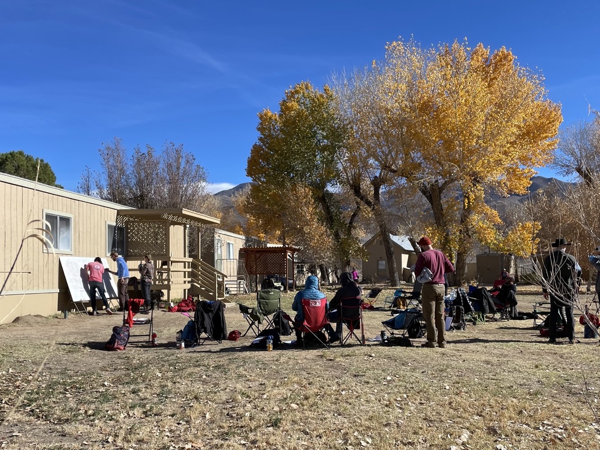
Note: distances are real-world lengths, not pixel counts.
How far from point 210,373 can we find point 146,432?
205 cm

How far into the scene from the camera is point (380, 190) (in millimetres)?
28474

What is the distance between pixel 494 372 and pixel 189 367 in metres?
3.54

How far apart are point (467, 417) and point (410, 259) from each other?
4340cm

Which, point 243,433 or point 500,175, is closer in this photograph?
point 243,433

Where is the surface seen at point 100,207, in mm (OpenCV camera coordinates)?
(-5264, -467, 15235)

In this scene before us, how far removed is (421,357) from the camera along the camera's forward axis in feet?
24.6

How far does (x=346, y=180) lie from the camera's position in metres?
29.6

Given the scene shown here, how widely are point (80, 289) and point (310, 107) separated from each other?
1835cm

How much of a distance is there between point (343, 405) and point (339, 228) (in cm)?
2524

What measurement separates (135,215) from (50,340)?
7164mm

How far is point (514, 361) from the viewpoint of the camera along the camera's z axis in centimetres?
726

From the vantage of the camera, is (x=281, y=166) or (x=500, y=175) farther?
(x=281, y=166)

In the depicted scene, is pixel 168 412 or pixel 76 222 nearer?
pixel 168 412

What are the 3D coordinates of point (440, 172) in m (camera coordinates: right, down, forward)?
(5.93, -2.22, 24.48)

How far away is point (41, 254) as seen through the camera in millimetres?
12582

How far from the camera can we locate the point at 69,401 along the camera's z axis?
5.45 metres

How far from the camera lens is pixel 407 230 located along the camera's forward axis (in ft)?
86.3

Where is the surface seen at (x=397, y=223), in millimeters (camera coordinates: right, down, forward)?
(4576, -74, 27214)

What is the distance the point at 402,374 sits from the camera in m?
6.41

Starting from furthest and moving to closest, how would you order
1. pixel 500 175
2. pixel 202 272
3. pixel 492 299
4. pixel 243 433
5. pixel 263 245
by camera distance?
pixel 263 245, pixel 500 175, pixel 202 272, pixel 492 299, pixel 243 433

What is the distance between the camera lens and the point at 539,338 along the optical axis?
9.58 m

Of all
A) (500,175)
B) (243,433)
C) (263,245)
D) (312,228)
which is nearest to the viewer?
(243,433)
